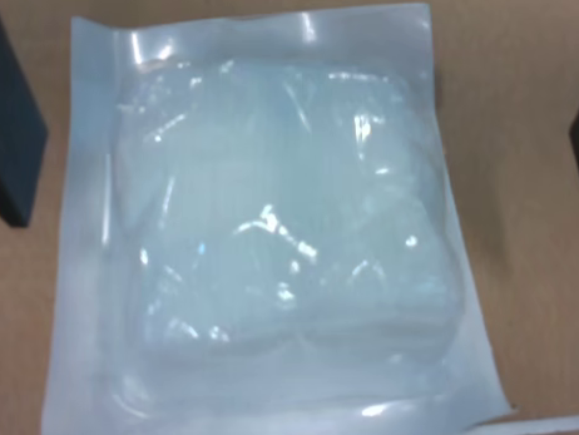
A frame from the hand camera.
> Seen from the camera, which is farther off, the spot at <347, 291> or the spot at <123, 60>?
spot at <123, 60>
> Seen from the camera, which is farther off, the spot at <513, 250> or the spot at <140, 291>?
spot at <513, 250>
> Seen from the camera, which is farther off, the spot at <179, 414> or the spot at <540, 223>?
spot at <540, 223>
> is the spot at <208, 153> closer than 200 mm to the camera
Yes
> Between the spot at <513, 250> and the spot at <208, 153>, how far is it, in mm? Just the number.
61
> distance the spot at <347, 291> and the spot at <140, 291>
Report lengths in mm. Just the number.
28
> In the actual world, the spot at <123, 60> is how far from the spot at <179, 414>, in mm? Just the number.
70
